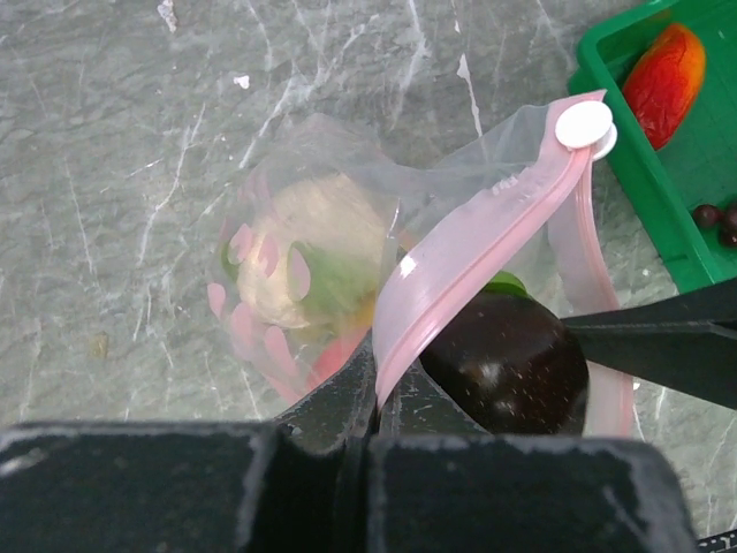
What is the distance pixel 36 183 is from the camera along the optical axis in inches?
15.17

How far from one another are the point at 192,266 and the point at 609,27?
1.168 feet

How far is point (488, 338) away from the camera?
141 mm

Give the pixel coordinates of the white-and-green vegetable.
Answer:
(304, 248)

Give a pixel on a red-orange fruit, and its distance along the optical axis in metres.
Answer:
[666,83], 0.361 metres

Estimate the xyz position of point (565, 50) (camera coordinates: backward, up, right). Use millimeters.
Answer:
(-412, 194, 169)

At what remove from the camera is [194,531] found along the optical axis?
0.031 m

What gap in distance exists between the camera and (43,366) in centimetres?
37.4

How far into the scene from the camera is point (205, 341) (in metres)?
0.380

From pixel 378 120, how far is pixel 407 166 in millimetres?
44

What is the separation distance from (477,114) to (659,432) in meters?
0.302

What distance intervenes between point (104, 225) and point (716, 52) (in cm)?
53.2

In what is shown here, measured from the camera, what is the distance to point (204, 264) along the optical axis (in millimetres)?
385

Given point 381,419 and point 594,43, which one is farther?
point 594,43

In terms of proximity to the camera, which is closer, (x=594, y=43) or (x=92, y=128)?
(x=594, y=43)

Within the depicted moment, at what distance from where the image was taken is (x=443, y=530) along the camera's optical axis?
0.030m

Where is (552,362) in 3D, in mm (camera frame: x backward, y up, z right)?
(-143, -26, 55)

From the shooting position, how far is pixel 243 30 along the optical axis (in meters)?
0.402

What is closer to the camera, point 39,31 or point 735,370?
point 735,370
